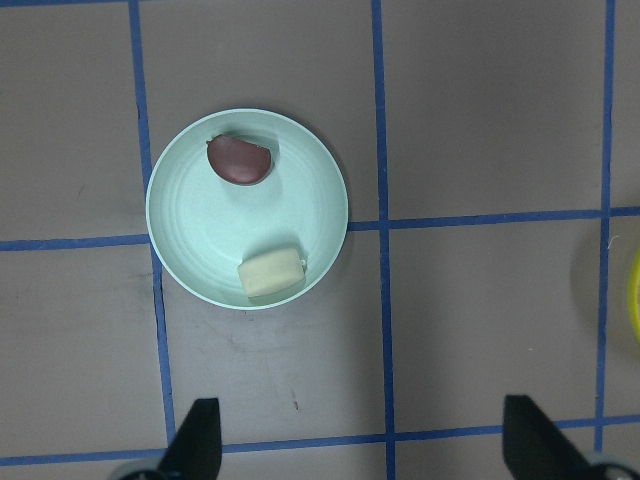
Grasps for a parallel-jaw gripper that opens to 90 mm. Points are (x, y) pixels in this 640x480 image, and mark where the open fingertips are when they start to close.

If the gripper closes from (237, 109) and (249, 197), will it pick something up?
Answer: No

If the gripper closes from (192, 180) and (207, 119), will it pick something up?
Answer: No

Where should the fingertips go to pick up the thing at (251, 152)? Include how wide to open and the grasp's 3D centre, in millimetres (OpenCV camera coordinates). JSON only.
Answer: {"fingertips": [[232, 192], [249, 132]], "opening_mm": 63, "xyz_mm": [-84, -77, 467]}

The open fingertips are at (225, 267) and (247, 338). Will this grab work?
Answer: No

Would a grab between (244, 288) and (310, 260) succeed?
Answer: No

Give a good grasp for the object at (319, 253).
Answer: [[263, 241], [291, 306]]

